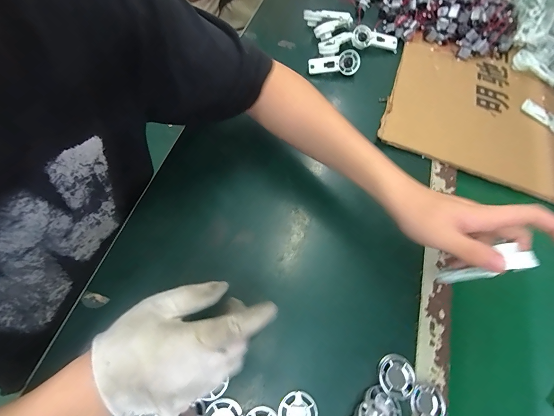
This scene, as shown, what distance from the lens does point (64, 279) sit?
1.235 ft

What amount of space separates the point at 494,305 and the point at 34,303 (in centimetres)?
58.5

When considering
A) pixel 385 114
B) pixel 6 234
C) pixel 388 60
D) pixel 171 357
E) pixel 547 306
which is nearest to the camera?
pixel 171 357

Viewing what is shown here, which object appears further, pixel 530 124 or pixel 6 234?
pixel 530 124

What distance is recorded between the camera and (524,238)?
0.999ft

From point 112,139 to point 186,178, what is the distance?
10.4cm

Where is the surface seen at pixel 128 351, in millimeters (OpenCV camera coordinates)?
(-115, 111, 227)

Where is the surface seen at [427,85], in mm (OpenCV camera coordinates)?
(288, -236, 564)

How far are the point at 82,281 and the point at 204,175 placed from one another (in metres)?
0.217

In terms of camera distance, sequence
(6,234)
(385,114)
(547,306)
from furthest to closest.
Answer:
(385,114)
(547,306)
(6,234)

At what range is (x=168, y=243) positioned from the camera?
387mm

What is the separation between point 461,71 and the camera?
59.1 centimetres

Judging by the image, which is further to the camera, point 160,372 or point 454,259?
point 454,259

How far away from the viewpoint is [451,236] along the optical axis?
289 millimetres

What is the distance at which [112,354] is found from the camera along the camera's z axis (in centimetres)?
23.1

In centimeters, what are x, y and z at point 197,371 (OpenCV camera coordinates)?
(-6.2, 12.8, 23.0)

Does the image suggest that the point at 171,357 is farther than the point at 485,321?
No

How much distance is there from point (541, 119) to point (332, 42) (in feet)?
1.347

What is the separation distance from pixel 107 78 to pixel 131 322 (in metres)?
0.203

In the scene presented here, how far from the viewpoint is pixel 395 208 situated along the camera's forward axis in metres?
0.326

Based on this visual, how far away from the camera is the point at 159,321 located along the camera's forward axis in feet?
0.786

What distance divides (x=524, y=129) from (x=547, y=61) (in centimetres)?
23.4

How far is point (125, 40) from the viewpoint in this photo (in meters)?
0.234
